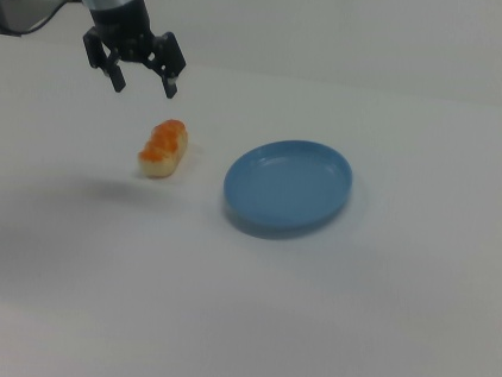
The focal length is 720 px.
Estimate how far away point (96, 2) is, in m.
0.950
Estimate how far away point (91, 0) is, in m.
0.951
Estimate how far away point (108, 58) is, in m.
1.051
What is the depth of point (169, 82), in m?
1.046
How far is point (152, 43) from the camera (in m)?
1.012
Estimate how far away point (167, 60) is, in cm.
101.0
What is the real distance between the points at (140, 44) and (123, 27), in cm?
4.4
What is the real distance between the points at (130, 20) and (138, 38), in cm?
3.7
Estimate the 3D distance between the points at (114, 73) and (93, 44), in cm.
5.8
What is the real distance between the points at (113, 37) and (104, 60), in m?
0.103
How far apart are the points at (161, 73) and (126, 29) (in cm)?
8.7
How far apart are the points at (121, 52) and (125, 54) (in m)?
0.006
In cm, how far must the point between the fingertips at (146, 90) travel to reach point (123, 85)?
4.5
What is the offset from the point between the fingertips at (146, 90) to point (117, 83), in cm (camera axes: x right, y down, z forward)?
-4.6, -1.1, 0.5
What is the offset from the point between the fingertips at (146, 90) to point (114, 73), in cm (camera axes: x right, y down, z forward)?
-4.8, -2.7, -0.3
